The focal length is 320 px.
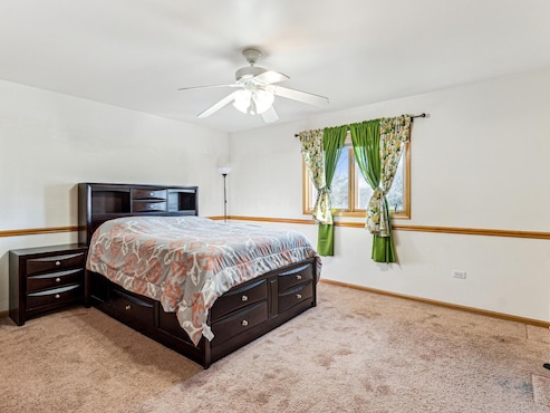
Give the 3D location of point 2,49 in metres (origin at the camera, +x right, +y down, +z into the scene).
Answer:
(-2.28, -1.31, 2.61)

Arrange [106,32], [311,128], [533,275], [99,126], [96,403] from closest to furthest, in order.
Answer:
[96,403] < [106,32] < [533,275] < [99,126] < [311,128]

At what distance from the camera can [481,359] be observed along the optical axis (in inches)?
98.2

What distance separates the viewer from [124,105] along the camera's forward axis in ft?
13.7

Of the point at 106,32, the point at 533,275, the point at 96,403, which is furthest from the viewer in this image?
the point at 533,275

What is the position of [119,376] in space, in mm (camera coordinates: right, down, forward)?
(-1094, 1200, 2163)

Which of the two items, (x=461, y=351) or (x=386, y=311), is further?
(x=386, y=311)

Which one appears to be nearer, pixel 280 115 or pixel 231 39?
pixel 231 39

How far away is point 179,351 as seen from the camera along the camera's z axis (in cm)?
250

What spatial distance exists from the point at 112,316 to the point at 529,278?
4.29 metres

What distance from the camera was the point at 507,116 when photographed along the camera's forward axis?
336 centimetres

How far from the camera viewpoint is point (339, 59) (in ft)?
9.50

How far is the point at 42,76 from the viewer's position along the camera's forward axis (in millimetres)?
3177

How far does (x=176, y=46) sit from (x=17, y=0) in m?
1.03

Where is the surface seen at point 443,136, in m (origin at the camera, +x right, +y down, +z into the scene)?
(1.92, -0.79, 3.73)

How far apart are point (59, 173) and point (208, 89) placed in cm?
203

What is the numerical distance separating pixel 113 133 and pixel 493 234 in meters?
4.73

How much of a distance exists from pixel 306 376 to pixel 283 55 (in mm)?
2567

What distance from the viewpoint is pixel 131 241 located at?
3.05 m

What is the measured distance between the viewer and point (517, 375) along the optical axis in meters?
2.27

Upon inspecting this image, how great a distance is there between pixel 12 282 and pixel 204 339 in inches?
91.5

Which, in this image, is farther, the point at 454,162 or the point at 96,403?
the point at 454,162

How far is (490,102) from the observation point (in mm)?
3443
